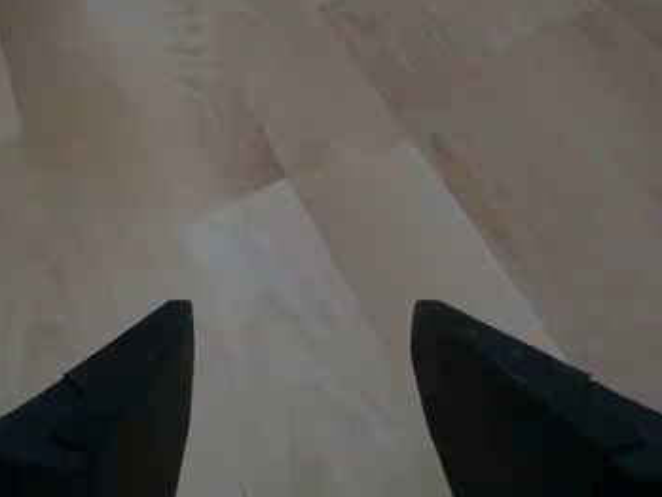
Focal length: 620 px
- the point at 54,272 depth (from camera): 20.6 cm.
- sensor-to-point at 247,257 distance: 20.2 cm.
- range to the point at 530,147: 21.0 cm.
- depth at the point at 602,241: 19.4 cm.
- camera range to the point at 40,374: 19.1 cm.
